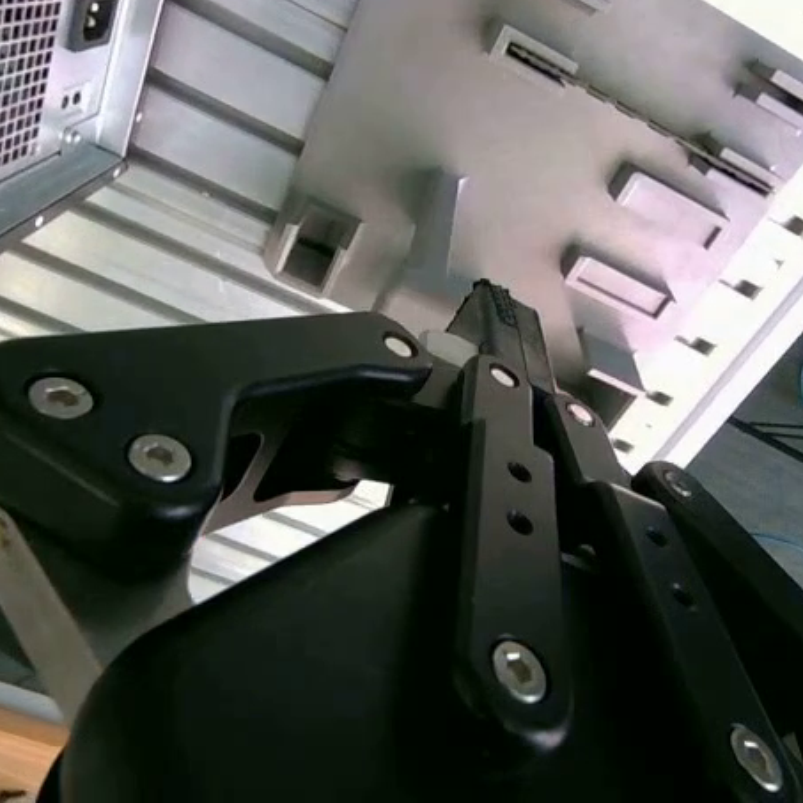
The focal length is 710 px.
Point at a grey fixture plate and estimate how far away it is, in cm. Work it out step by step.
Location: (417, 103)
Edges: (335, 71), (747, 234)
Apparent span = sqrt((747 - 335)^2 + (234 - 71)^2) = 443 px
Actual span ≈ 21.5 cm
Distance = focal length * actual span / apparent span = 710 * 21.5 / 443 = 34.5 cm
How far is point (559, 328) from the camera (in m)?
0.383
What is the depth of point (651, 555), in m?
0.091
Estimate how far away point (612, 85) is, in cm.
31.7
